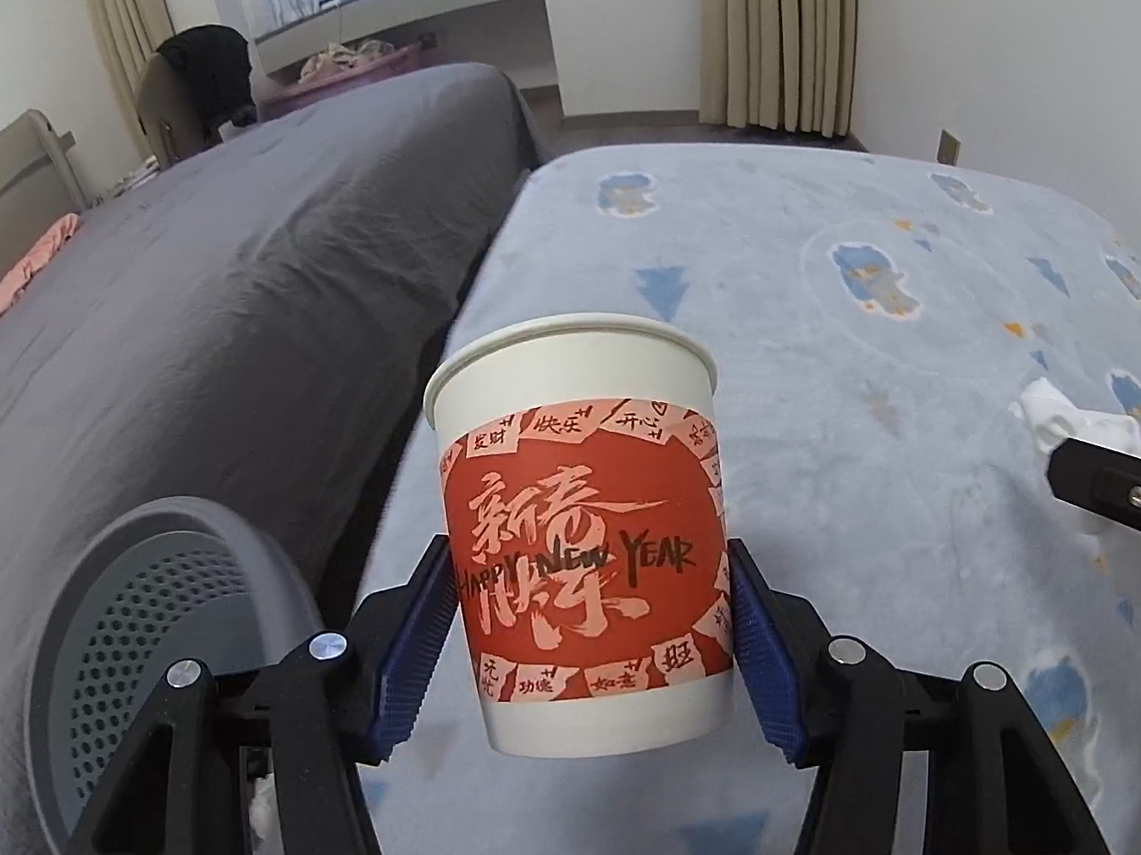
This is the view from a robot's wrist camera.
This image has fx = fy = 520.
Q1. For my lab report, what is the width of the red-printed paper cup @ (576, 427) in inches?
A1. 2.1

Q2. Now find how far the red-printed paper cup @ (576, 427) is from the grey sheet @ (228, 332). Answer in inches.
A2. 17.0

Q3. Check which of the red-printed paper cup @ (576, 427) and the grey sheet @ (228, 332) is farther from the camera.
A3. grey sheet

